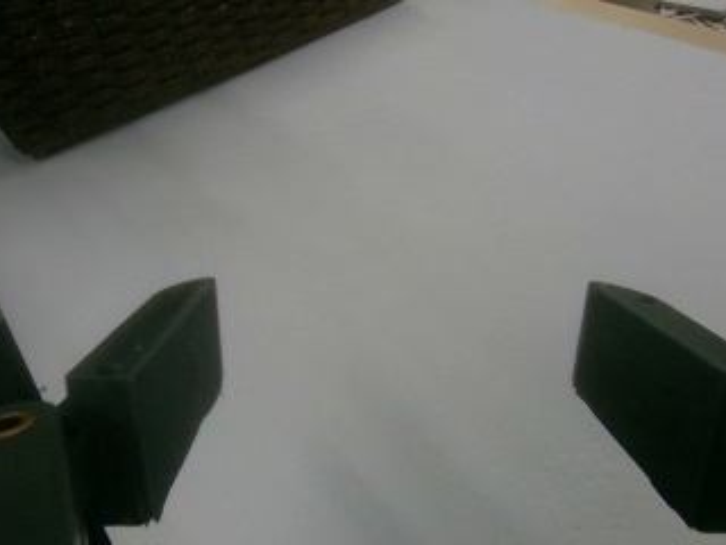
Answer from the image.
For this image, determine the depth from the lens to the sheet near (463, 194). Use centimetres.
28.4 cm.

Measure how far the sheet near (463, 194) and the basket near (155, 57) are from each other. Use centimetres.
24.1 cm.

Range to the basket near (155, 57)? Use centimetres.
34.8 cm.

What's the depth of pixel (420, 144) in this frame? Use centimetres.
31.9 cm.

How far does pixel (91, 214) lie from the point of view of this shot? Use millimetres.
292 mm.

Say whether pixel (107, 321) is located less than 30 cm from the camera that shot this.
Yes.

